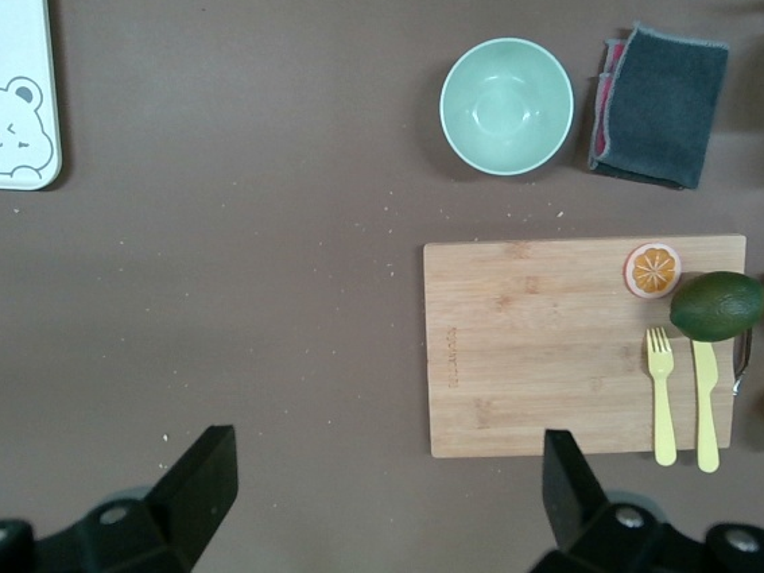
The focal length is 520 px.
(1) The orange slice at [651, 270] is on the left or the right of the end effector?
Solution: right
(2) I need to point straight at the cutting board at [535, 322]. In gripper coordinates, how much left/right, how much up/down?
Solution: right 12.5 centimeters / down 5.8 centimeters
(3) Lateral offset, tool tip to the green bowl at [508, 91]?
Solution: right 9.0 centimeters
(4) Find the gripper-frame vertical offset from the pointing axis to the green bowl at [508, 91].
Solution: up 17.3 centimeters
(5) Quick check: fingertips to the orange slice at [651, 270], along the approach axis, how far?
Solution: 36.2 centimeters
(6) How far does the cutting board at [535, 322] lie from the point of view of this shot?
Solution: 54.2 centimeters
